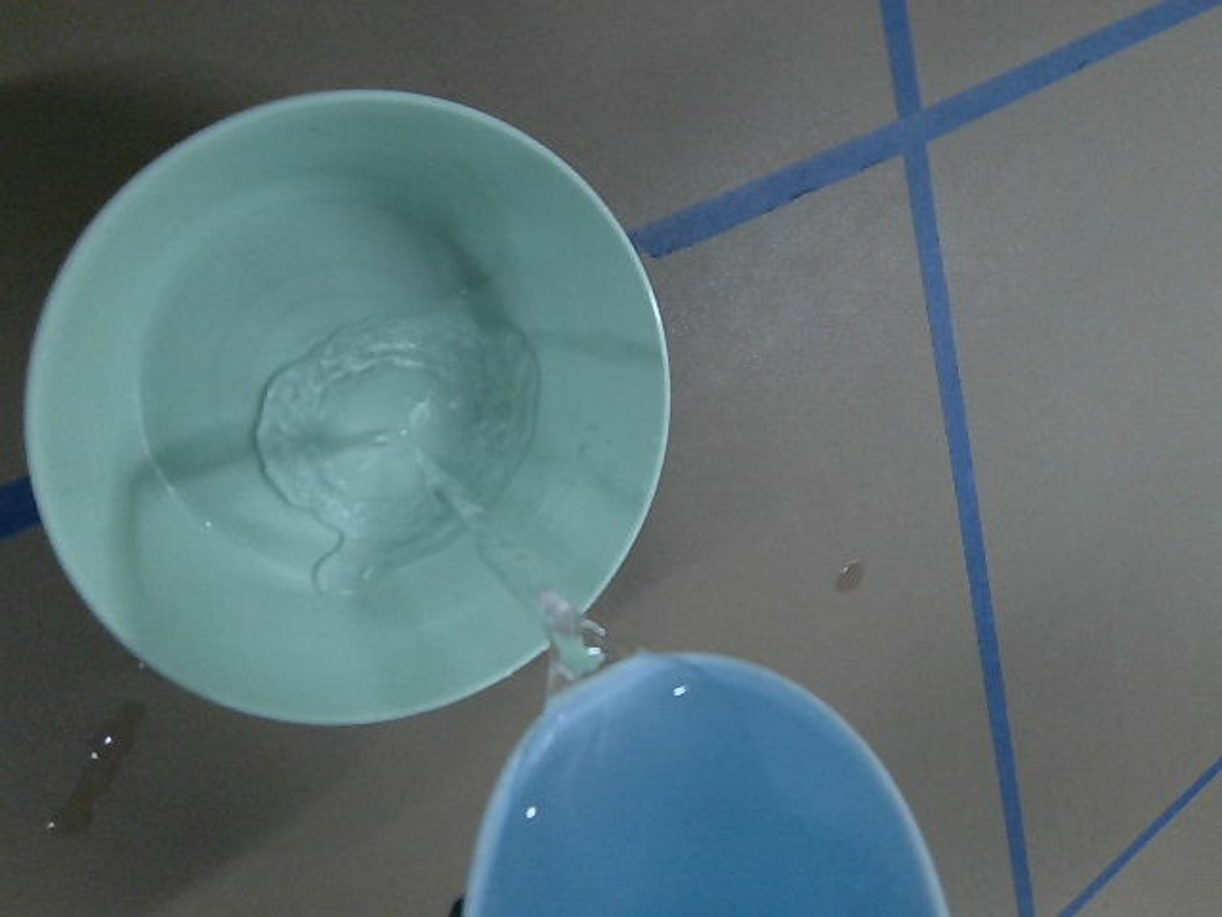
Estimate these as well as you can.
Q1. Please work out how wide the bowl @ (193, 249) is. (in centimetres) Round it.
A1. 12 centimetres wide.

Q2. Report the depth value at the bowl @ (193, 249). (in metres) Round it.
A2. The camera is 0.18 metres from the bowl @ (193, 249).

